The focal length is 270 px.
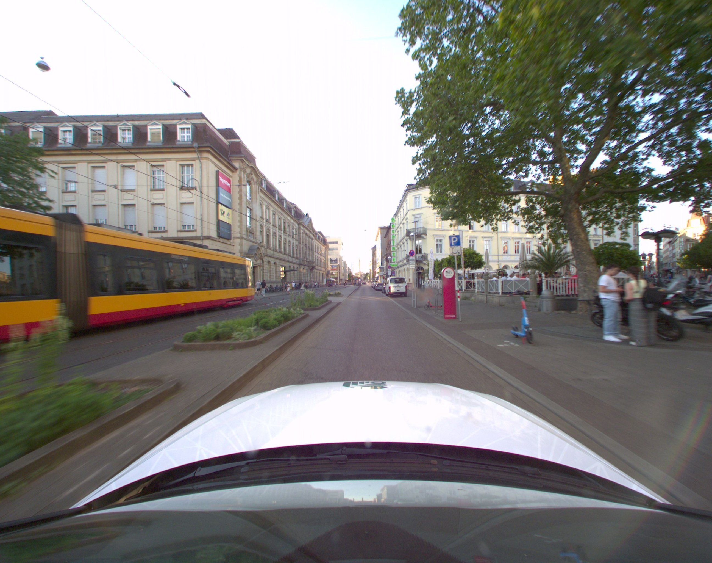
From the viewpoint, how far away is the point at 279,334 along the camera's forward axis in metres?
6.88

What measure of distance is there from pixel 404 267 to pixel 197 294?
39092mm

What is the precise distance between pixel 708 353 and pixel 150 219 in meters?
40.9

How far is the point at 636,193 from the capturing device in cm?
1216

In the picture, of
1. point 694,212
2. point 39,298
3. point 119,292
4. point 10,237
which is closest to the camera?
point 10,237

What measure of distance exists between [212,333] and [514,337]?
7257mm

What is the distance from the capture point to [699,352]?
4.87 m

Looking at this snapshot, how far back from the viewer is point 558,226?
1409cm

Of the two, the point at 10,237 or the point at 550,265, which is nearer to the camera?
the point at 10,237

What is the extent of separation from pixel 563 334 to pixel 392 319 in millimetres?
5544

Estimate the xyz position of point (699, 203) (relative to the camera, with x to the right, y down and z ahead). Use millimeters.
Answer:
(17339, -3870, 13656)

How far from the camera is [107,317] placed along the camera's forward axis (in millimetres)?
8218

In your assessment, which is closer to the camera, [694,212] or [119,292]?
[119,292]

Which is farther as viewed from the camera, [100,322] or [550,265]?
[550,265]

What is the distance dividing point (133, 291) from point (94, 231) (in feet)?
7.11

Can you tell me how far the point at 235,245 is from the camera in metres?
36.1

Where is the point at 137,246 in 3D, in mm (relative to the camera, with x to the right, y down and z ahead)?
(-7934, -1154, 9443)

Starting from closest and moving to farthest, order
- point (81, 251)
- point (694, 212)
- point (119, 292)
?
point (81, 251), point (119, 292), point (694, 212)

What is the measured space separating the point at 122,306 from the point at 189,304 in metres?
3.33

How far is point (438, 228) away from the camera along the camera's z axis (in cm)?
4037

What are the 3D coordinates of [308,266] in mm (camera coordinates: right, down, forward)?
(-14966, -3900, 76464)

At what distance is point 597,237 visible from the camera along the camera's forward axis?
160ft

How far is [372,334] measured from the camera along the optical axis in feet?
25.2
